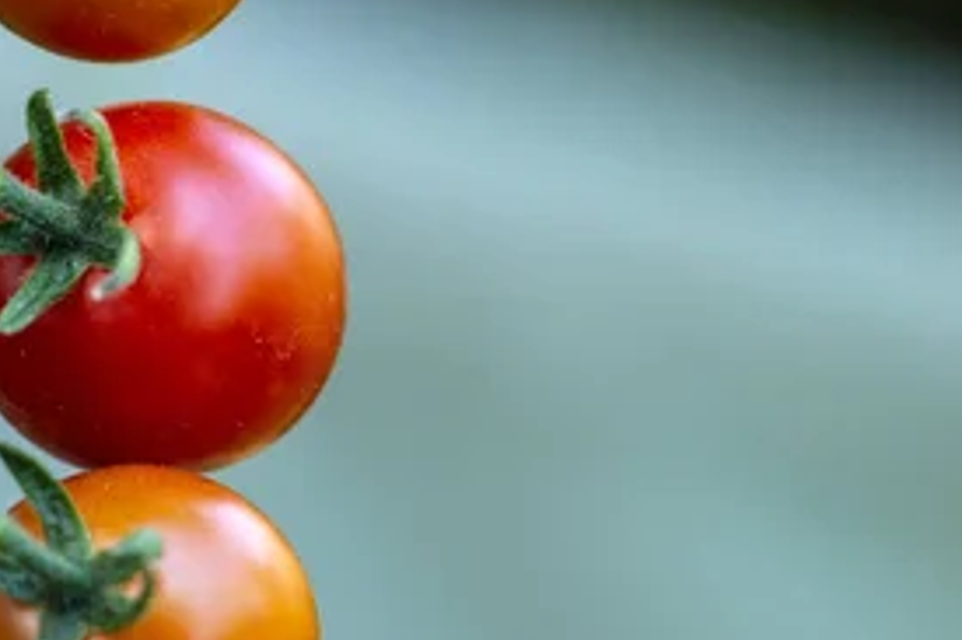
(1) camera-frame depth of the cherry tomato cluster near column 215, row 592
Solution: 32.3 centimeters
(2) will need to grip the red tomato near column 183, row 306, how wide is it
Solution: 2.8 centimeters
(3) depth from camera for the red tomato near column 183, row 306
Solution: 33.3 centimeters
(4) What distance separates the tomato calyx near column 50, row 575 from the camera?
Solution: 30.7 centimeters
